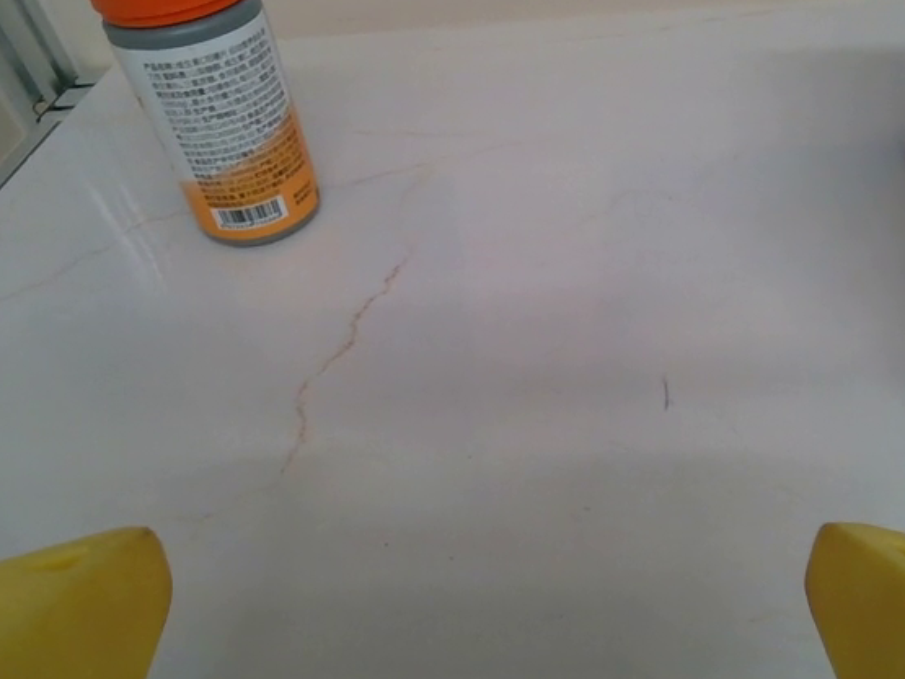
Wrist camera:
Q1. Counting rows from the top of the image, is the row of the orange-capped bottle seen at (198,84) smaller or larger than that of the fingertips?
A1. The row number is smaller for the orange-capped bottle seen at (198,84).

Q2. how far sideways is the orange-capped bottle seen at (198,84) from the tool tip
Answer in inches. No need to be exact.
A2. It's 4 inches to the left.

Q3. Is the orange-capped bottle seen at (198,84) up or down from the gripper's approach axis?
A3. It's up in the gripper's frame.

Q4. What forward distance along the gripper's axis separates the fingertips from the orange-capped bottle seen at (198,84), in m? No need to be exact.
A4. That'd be 0.15 meters.

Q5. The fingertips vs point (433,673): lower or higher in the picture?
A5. The fingertips are higher in the picture.

